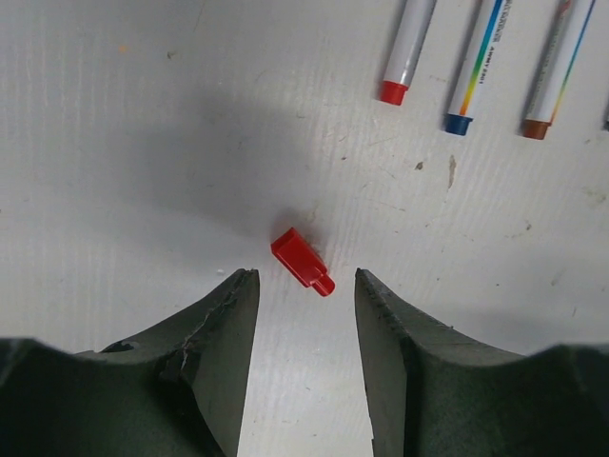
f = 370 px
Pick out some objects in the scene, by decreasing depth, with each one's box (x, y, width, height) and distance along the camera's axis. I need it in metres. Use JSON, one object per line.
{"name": "small red block", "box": [271, 228, 64, 69], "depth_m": 0.161}
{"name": "white marker", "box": [522, 0, 74, 140], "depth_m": 0.147}
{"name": "white marker", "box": [445, 0, 67, 136], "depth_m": 0.139}
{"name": "white marker", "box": [380, 0, 56, 106], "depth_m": 0.137}

